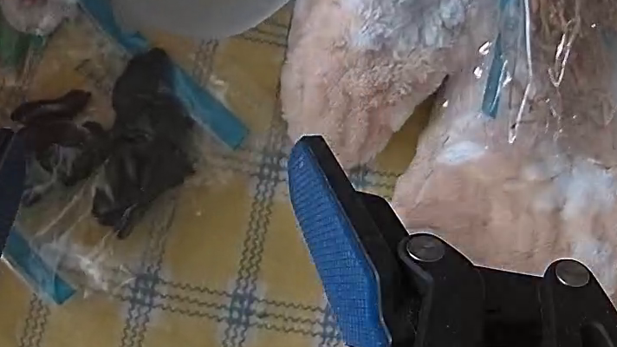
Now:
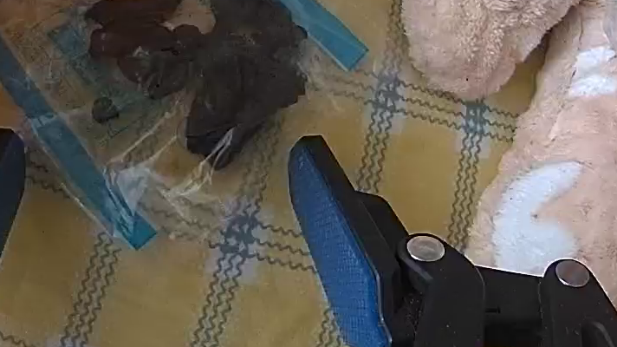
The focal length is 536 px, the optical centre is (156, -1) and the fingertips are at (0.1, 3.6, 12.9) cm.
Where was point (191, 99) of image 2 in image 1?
[96, 183]
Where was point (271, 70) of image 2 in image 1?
[164, 154]
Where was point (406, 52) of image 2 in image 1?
[286, 130]
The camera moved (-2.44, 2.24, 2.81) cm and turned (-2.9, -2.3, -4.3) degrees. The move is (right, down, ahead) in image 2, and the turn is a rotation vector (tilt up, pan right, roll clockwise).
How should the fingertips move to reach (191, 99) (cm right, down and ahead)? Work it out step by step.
In image 1: (96, 183)
Lens distortion: small
Corrected for the turn = (96, 183) rotated by (2.9, 2.3, 4.3) degrees = (106, 148)
Parallax in x = 106 - 191 = -85 px
Pixels from centre = 106 - 156 = -50 px
Depth = (focal length * move right - pixels from centre * move ahead) / parallax = (536 * (-2.44) - (-50) * 2.81) / (-85) = (-1307.84 - (-140.5)) / (-85) = -1167.34 / (-85) = 13.7 cm
Right of the camera = (x - centre x) * depth / focal length = (191 - 156) * 13.7 / 536 = 0.9 cm
Down from the camera = (y - centre y) * depth / focal length = (99 - (-1)) * 13.7 / 536 = 2.6 cm
From the fingertips = (right, down, depth) - fingertips = (0.9, 2.6, 13.7) - (0.1, 3.6, 12.9) = (0.8, -1.0, 0.8) cm
If I closed now, would that point be between the fingertips? maybe
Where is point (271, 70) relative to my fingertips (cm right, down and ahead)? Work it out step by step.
In image 1: (164, 154)
Lens distortion: small
Corrected for the turn = (164, 154) rotated by (2.9, 2.3, 4.3) degrees = (175, 126)
Parallax in x = 175 - 271 = -96 px
Pixels from centre = 175 - 156 = 19 px
Depth = (focal length * move right - pixels from centre * move ahead) / parallax = (536 * (-2.44) - 19 * 2.81) / (-96) = (-1307.84 - 53.39) / (-96) = -1361.23 / (-96) = 14.2 cm
Right of the camera = (x - centre x) * depth / focal length = (271 - 156) * 14.2 / 536 = 3.0 cm
Down from the camera = (y - centre y) * depth / focal length = (70 - (-1)) * 14.2 / 536 = 1.9 cm
From the fingertips = (right, down, depth) - fingertips = (3.0, 1.9, 14.2) - (0.1, 3.6, 12.9) = (2.9, -1.7, 1.3) cm
If I closed now, would that point be between the fingertips? no
